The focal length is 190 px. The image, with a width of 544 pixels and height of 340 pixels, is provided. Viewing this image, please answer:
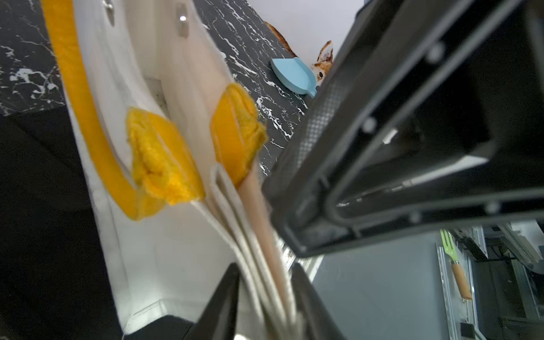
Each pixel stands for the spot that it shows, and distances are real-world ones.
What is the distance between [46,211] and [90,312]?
10.8cm

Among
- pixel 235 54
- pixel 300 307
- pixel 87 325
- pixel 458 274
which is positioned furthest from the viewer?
pixel 458 274

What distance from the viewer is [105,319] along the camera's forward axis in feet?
0.637

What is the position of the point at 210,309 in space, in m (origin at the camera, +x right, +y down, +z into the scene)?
(-0.018, 0.043, 0.060)

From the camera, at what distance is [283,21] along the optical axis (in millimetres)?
626

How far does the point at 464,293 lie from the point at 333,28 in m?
0.790

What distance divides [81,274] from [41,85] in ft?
0.771

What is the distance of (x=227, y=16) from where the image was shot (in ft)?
1.723

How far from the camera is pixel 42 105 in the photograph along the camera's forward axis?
0.792 feet

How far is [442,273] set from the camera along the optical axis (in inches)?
20.62

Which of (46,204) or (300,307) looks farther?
(46,204)

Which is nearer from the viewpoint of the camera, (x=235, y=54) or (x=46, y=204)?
(x=46, y=204)

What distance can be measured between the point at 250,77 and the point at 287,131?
153mm

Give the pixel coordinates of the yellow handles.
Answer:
(165, 159)

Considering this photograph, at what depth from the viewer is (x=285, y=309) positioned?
0.066 metres

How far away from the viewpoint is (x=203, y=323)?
5.6 cm

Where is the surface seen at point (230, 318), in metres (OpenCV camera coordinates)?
(-0.012, 0.047, 0.062)

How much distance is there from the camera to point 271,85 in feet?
1.625
